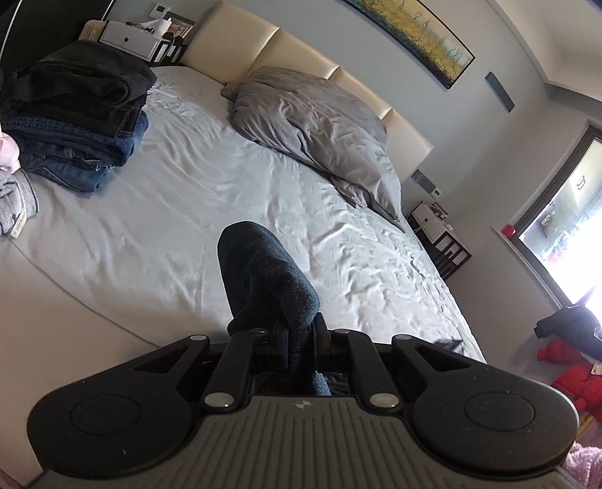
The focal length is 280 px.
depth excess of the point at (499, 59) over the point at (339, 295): 826 mm.
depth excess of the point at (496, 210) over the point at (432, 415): 1823 mm.
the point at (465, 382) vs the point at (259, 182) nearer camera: The point at (465, 382).
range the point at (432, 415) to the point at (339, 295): 535 mm.
